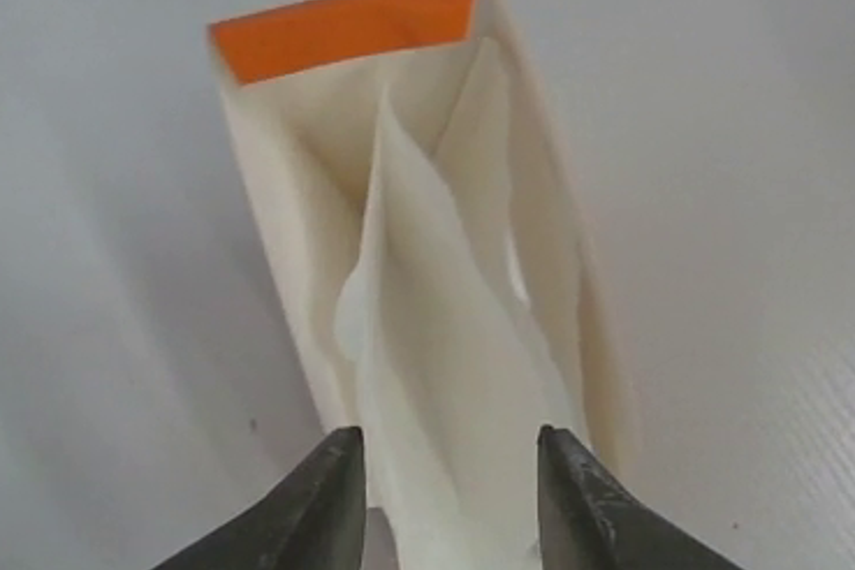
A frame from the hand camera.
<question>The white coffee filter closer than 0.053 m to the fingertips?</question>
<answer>yes</answer>
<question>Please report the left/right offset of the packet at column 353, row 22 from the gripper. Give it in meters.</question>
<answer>left by 0.017 m</answer>
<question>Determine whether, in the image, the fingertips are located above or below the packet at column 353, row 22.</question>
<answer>below</answer>
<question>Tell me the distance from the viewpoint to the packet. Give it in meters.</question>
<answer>0.159 m</answer>
